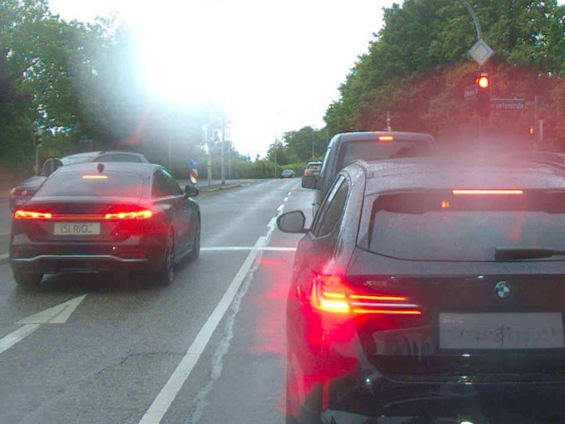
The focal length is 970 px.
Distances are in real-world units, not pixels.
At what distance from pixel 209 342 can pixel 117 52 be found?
244 ft

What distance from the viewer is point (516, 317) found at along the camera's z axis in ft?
13.4

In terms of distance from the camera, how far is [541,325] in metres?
4.11

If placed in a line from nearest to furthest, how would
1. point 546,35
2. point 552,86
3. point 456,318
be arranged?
point 456,318 → point 552,86 → point 546,35

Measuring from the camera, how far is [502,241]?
412 cm

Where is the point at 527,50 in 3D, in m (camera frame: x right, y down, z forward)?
(14.67, -9.16, 56.77)

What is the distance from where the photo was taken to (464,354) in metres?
4.14

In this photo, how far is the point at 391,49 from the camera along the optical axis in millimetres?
65501

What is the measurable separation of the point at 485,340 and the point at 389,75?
72594 millimetres

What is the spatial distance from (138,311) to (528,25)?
170ft

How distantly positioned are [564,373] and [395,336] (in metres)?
0.72

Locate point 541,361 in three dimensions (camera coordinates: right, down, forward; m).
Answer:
(1.11, 0.61, 4.13)

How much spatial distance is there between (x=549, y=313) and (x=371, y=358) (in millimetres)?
782

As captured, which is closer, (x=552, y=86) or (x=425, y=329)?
(x=425, y=329)

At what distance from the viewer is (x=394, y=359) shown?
417cm

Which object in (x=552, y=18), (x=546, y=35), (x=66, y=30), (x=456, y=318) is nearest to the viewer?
(x=456, y=318)

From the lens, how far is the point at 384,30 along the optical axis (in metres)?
69.0

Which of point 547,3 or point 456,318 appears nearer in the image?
point 456,318

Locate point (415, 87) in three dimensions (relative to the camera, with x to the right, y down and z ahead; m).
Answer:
(8.88, -7.91, 63.81)

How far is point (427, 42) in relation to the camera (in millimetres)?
65407

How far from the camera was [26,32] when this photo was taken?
7219 cm

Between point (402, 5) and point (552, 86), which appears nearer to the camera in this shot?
point (552, 86)

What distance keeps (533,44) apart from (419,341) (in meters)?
54.4
